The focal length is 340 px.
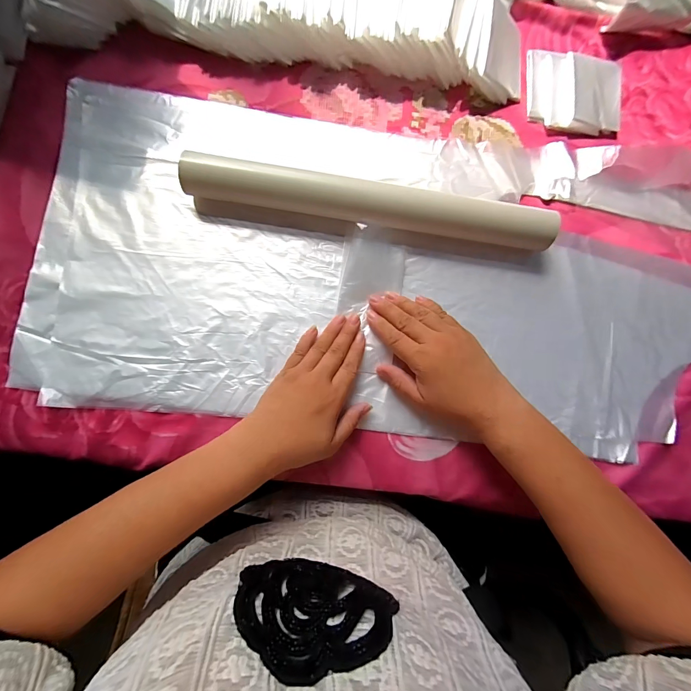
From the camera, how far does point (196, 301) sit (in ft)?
1.094

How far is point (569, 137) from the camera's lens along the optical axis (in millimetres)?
381

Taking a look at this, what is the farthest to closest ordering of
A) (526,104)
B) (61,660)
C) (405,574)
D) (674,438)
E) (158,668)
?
(526,104)
(674,438)
(405,574)
(61,660)
(158,668)

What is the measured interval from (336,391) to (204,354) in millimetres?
134

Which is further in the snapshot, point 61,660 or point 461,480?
point 461,480

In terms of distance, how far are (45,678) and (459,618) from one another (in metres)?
0.261

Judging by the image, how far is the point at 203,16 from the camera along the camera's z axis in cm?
32.5

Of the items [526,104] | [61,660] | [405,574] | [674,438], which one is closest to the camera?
[61,660]

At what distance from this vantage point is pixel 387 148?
14.36 inches

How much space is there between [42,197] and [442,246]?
396mm

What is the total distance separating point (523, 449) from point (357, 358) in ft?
0.518

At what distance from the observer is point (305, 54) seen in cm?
35.2

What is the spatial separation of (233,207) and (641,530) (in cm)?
42.8

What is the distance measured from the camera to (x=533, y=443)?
27.3 centimetres

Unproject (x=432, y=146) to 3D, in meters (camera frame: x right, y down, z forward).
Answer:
(0.094, -0.214, 0.367)

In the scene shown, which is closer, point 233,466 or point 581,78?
point 233,466

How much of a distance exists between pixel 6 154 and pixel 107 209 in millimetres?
108

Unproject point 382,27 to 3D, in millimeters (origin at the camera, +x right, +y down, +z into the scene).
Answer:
(35, -306, 328)

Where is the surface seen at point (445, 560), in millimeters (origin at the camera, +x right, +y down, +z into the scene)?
(101, 218, 346)

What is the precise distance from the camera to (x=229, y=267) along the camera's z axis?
340 mm

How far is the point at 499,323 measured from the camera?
35.0 cm

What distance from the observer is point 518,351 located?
1.149 feet
